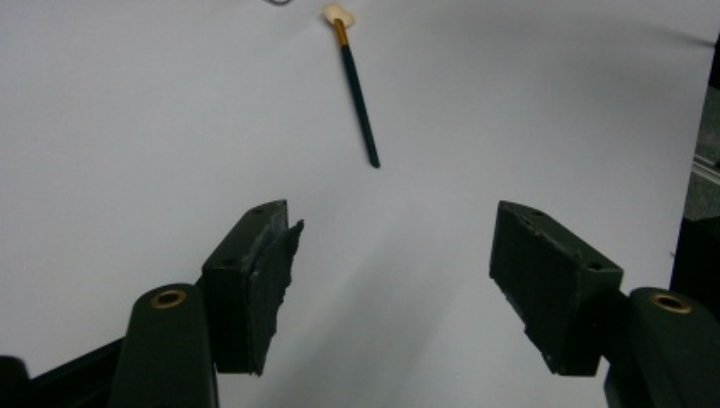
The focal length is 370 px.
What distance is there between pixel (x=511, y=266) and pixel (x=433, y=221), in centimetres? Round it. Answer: 12 cm
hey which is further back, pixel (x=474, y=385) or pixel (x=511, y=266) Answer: pixel (x=474, y=385)
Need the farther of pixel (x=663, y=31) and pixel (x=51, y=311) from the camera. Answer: pixel (x=663, y=31)
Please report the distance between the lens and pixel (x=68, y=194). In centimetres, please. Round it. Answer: 19 cm
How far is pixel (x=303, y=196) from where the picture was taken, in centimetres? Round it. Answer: 21 cm
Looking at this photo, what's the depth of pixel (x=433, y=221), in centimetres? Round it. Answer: 21 cm
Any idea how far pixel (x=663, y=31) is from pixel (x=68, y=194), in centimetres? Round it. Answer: 49 cm
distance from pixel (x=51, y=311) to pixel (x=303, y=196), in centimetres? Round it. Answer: 13 cm
